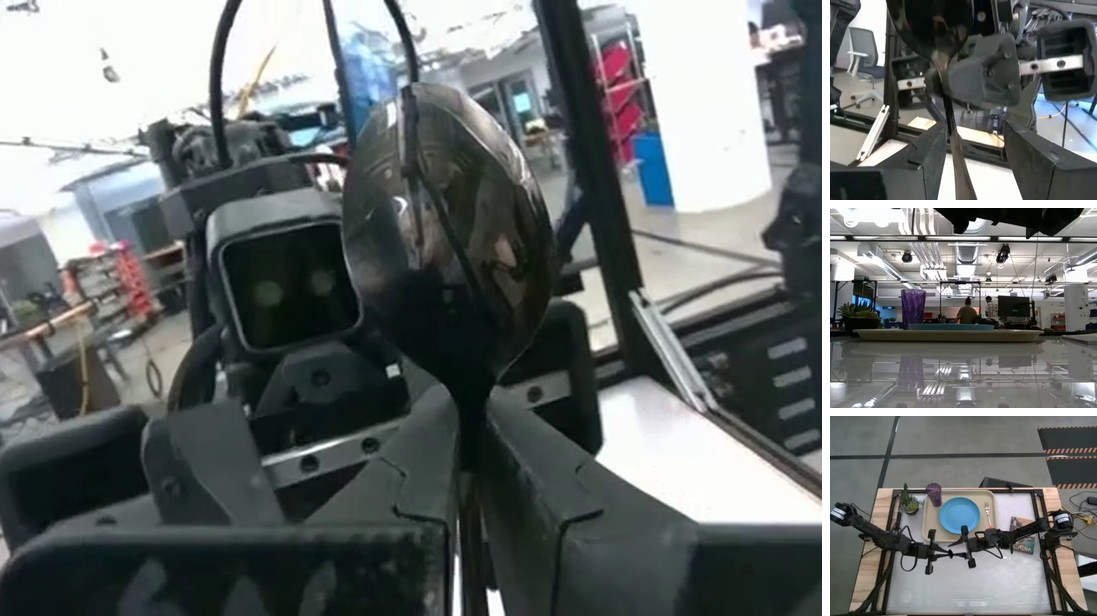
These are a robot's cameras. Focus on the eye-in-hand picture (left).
### I wonder if the black spoon seen at [461, 410] is further away from the camera than the spot at pixel [776, 110].
Nope

### I wonder if the spot at pixel [684, 542] is further away from the camera than the spot at pixel [438, 96].
Nope

### Give me the depth of the dark spoon seen at [446, 222].
9.1 centimeters

### How far do you reckon the black spoon seen at [461, 410] is from the dark spoon seen at [446, 222]?
3.2 centimeters

### Is the spot at pixel [490, 309] in excess of 20 centimeters from the lens?
Nope

